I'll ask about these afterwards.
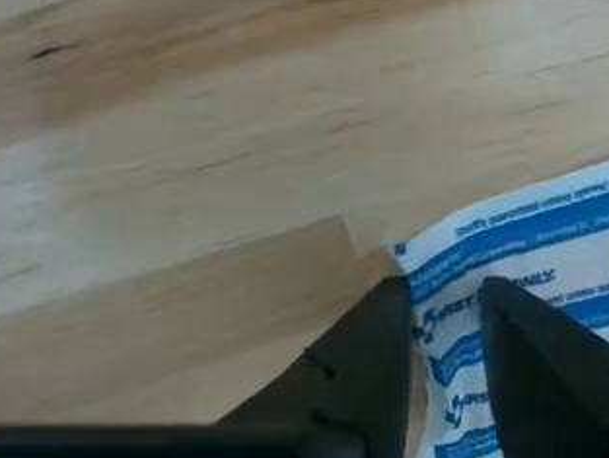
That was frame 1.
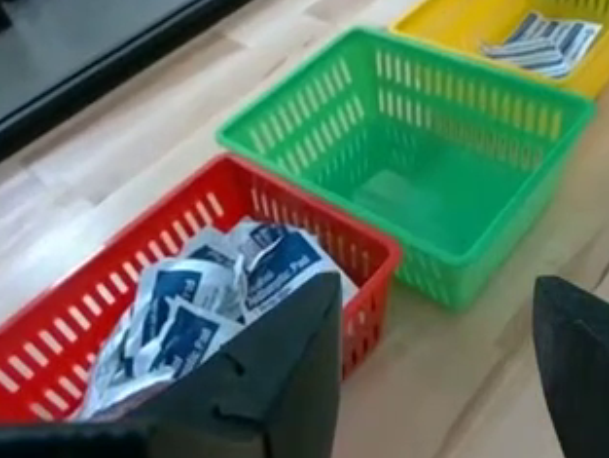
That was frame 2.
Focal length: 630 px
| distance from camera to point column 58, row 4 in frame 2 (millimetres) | 2600 |
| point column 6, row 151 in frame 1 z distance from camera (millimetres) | 103 |
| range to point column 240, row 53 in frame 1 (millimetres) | 93 |
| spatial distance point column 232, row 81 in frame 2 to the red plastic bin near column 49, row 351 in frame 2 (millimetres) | 237 |
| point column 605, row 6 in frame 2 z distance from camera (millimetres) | 385 |
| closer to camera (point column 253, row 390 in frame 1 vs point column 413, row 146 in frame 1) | point column 413, row 146 in frame 1 |
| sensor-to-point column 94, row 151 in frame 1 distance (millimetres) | 102 |
